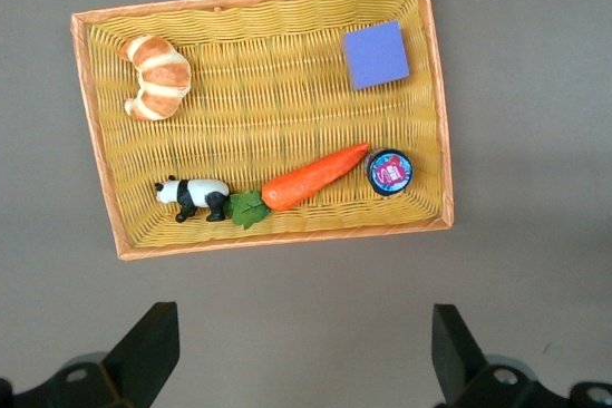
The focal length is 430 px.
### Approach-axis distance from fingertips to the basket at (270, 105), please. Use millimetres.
384 millimetres

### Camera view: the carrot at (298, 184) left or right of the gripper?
left

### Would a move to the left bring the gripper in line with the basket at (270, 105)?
yes

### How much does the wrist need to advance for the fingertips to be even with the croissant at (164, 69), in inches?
13.2 inches

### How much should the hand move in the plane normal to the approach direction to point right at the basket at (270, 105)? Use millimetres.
left 68 millimetres, then up 105 millimetres

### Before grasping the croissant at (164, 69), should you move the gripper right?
no

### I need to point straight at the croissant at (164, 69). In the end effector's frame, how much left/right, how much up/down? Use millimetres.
left 180 millimetres, then up 143 millimetres

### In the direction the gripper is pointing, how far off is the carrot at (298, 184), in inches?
14.0 inches

